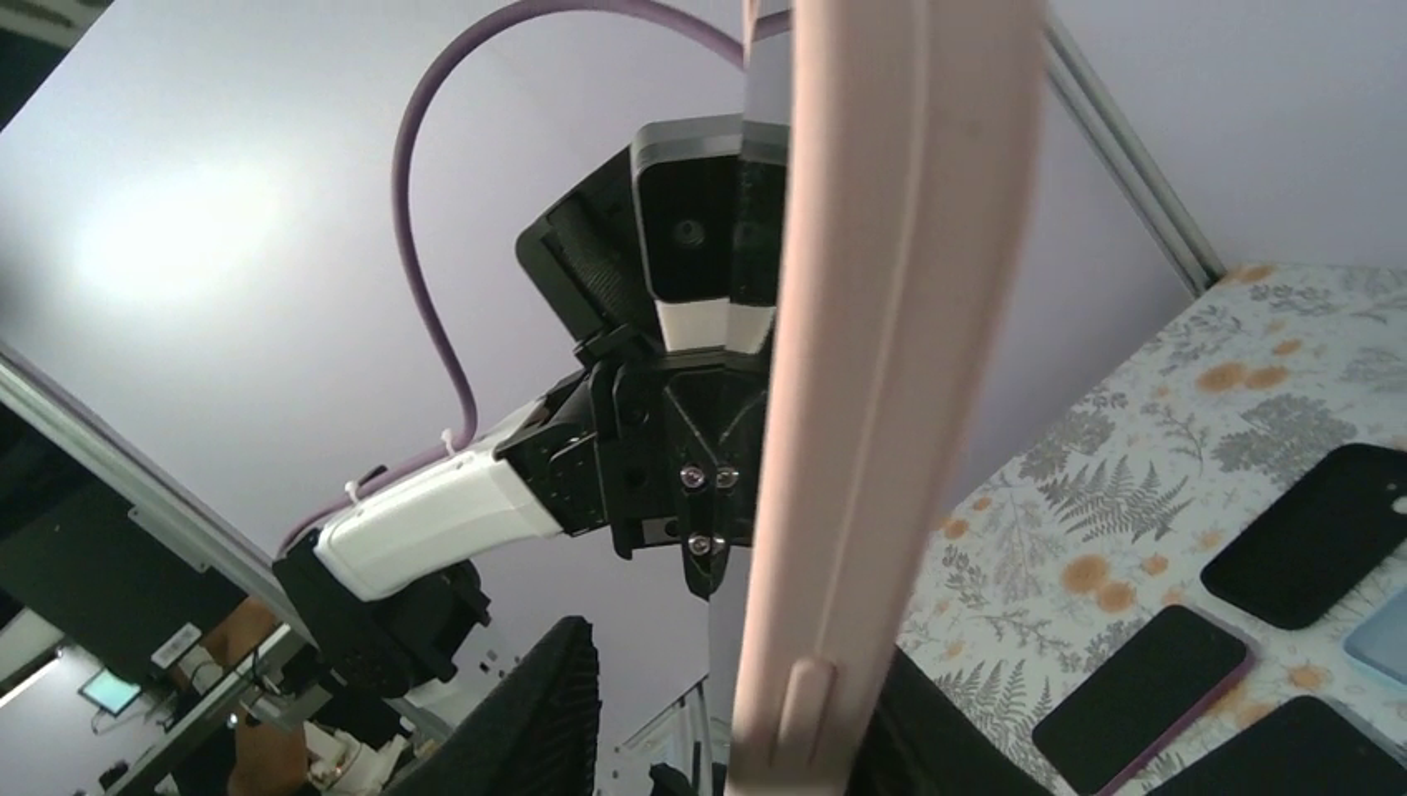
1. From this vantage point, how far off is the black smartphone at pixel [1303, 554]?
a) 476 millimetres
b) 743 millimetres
a
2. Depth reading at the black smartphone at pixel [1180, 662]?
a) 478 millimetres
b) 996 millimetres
a
